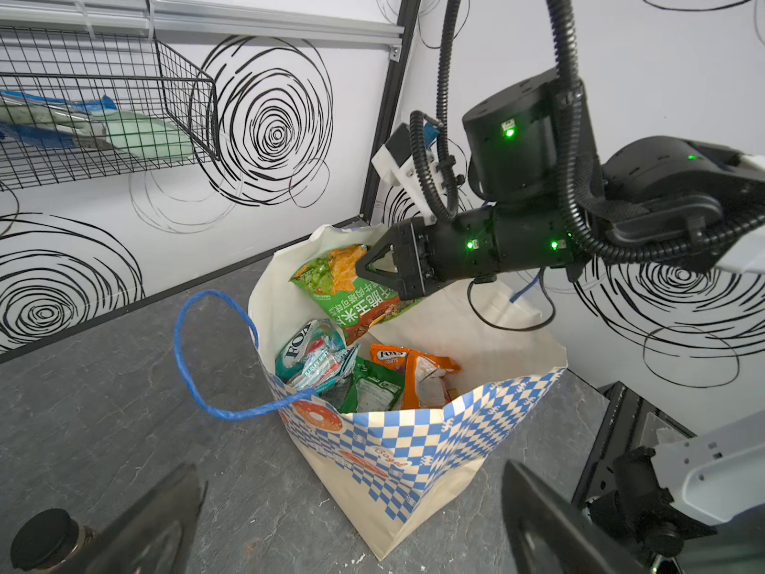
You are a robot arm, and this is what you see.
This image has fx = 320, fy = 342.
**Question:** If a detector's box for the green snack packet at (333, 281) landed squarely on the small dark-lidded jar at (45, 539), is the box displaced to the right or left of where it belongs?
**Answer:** left

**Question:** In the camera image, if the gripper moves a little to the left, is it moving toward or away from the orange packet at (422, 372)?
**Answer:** away from

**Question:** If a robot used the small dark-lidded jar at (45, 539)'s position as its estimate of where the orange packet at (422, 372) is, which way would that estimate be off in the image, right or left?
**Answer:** left

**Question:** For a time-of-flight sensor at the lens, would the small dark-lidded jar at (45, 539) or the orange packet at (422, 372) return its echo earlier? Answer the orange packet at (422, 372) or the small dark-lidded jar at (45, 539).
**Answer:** the small dark-lidded jar

